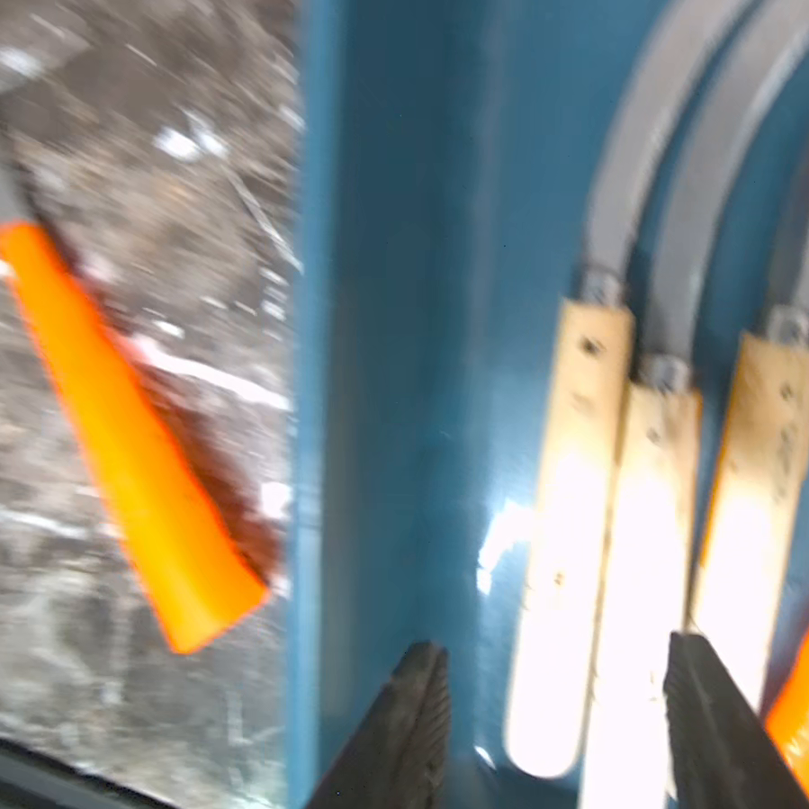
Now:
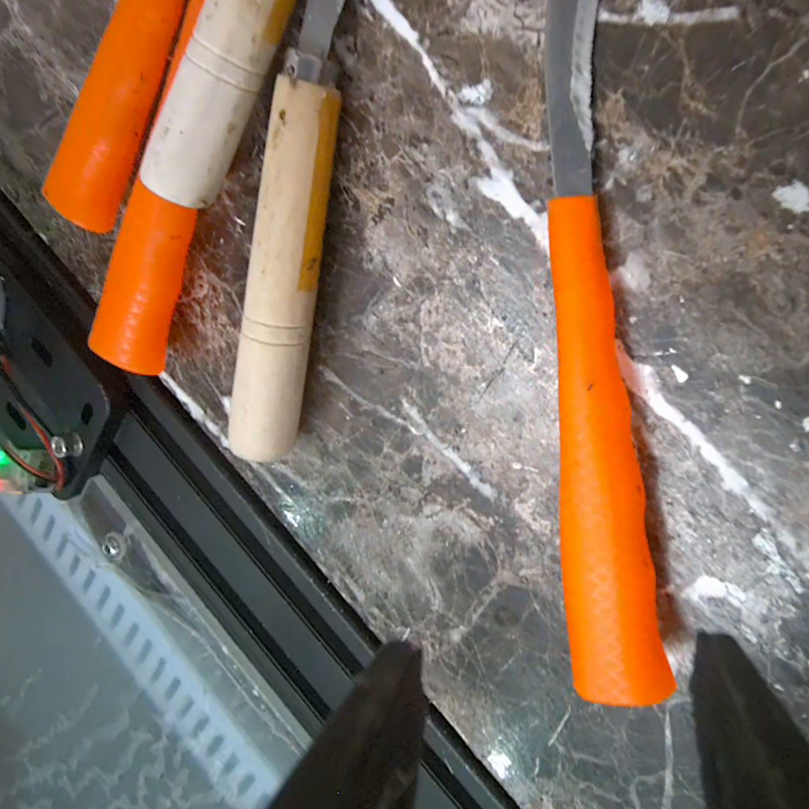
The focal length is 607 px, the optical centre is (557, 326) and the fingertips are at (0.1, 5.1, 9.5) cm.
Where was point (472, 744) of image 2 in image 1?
[164, 795]
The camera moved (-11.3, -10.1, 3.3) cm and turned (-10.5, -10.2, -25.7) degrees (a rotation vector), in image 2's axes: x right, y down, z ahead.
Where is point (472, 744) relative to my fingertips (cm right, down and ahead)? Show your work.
Same point in image 1: (164, 795)
Lens distortion: small
With the camera's turn undone = (164, 795) rotated by (10.5, 10.2, 25.7) degrees = (217, 455)
Shift in y = 455 − 744 = -289 px
Pixels from centre = 455 − 326 = 129 px
Depth = (focal length × move down − pixels from centre × move ahead) ÷ shift = (607 × (-10.1) − 129 × 3.3) ÷ (-289) = (-6130.7 − 425.7) ÷ (-289) = -6556.4 ÷ (-289) = 22.7 cm
Right of the camera ≈ -3.2 cm
Down from the camera ≈ 14.6 cm
Offset = (right, down, depth) − fingertips = (-3.2, 14.6, 22.7) − (0.1, 5.1, 9.5) = (-3.3, 9.5, 13.2) cm
Would the fingertips close on that exact spot? no
